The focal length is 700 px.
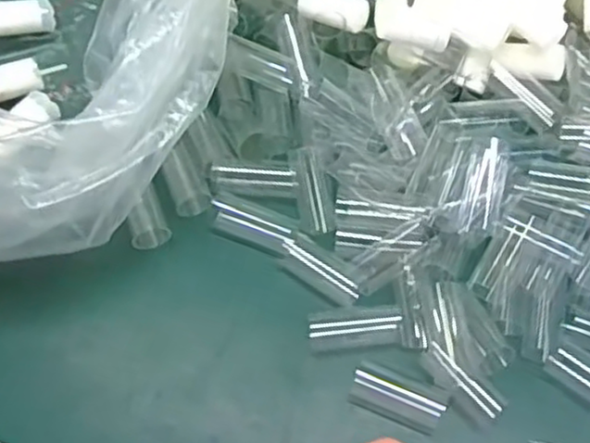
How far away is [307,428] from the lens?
0.349 meters

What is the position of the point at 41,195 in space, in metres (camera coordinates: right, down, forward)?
(-0.118, -0.012, 0.338)

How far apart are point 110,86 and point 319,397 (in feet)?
0.605

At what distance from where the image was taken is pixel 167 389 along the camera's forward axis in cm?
36.9

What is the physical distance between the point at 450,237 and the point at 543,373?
0.285ft

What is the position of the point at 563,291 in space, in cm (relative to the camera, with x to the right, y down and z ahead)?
(14.6, 3.8, 36.6)

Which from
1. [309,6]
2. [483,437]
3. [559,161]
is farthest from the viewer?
[309,6]

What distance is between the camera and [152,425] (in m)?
0.375

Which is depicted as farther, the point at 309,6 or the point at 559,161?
the point at 309,6

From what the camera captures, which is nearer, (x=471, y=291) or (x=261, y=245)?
(x=471, y=291)

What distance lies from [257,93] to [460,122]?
128mm

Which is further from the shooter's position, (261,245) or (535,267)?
(261,245)

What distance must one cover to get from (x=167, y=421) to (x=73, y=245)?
104 mm

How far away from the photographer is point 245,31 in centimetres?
45.8

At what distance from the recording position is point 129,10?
1.188 ft

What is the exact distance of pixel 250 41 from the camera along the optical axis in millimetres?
448

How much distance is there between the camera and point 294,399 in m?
0.358

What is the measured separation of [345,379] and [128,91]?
18.1cm

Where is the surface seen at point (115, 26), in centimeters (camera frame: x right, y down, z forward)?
(-9.0, -9.8, 36.3)

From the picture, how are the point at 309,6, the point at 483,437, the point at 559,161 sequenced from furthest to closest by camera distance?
1. the point at 309,6
2. the point at 559,161
3. the point at 483,437

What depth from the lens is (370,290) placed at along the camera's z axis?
37.3 cm

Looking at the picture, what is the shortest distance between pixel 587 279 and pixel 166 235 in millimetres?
236

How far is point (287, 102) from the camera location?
0.428m
